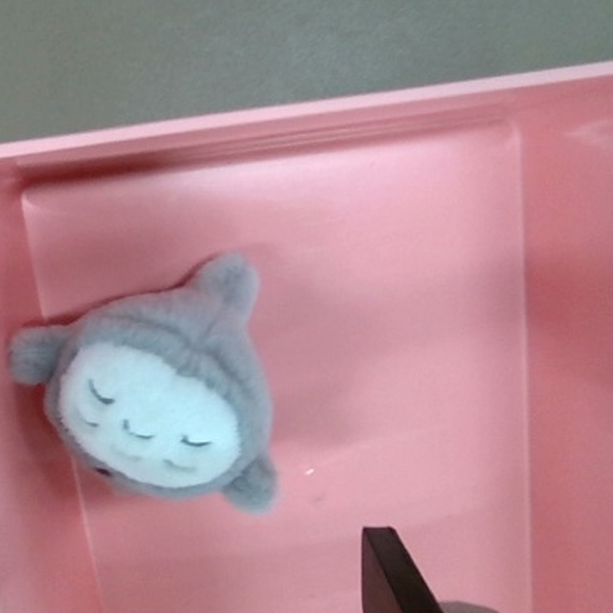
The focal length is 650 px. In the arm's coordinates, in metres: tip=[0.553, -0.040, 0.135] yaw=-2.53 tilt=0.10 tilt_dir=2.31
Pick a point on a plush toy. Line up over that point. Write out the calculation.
Plush toy: pixel (154, 384)
Spot straight below the gripper: (177, 438)
Gap right in the image ≈ -0.007 m
Gap up in the image ≈ 0.020 m
Image right, in the arm's axes = (cos(yaw), sin(yaw)) = (cos(-2.53), sin(-2.53)) = (-0.819, -0.574)
Image up, in the arm's axes = (-sin(yaw), cos(yaw)) = (0.574, -0.819)
Move = gap right · image right + gap up · image up = -0.007 · (-0.819, -0.574) + 0.020 · (0.574, -0.819) = (0.017, -0.012) m
Goal = tip + move = (0.553, -0.040) + (0.017, -0.012) = (0.570, -0.052) m
Length of the move = √(0.017² + (-0.012)²) = 0.021 m
Lined up already (within 0.02 m)? 0.021 ≥ 0.02, so no
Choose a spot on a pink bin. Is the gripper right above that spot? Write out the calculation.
Pink bin: pixel (486, 255)
Spot straight below the gripper: (177, 438)
Gap right in the image ≈ 0.137 m
Gap up in the image ≈ 0.051 m
Image right, in the arm's axes = (cos(yaw), sin(yaw)) = (cos(-2.53), sin(-2.53)) = (-0.819, -0.574)
Image up, in the arm's axes = (-sin(yaw), cos(yaw)) = (0.574, -0.819)
Move = gap right · image right + gap up · image up = 0.137 · (-0.819, -0.574) + 0.051 · (0.574, -0.819) = (-0.083, -0.120) m
Goal = tip + move = (0.553, -0.040) + (-0.083, -0.120) = (0.470, -0.160) m
Length of the move = √((-0.083)² + (-0.120)²) = 0.146 m
Lined up (within 0.02 m)? 0.146 ≥ 0.02, so no
